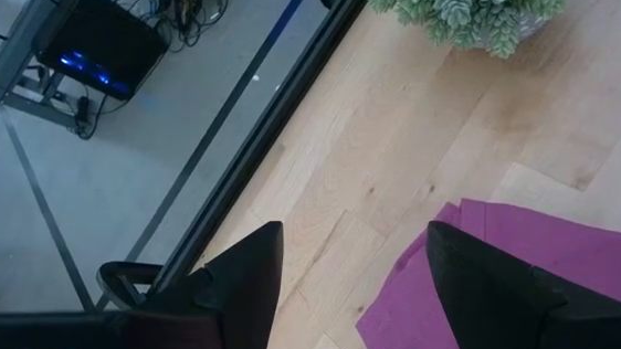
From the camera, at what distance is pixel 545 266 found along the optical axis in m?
0.196

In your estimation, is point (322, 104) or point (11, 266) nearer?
point (322, 104)

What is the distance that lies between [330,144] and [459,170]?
0.402 ft

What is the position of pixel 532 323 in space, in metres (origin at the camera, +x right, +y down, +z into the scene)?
(0.038, 0.025, 0.059)

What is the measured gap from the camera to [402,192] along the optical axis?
294 mm

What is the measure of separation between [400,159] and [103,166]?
2.354 m

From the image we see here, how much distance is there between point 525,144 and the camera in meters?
0.255

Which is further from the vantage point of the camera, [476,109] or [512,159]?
[476,109]

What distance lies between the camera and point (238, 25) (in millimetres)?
1869

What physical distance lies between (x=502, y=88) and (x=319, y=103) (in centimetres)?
16.9

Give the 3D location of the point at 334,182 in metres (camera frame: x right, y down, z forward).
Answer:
(0.022, 0.008, 0.331)

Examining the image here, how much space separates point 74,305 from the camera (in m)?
2.020

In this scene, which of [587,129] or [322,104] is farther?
[322,104]

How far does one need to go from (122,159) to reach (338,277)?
2.164 meters

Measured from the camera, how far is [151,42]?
220.7 centimetres

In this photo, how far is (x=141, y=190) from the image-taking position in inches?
76.75

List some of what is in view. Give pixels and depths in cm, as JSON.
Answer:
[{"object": "cloth", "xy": [575, 252], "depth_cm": 18.9}]

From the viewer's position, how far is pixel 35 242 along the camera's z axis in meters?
2.468
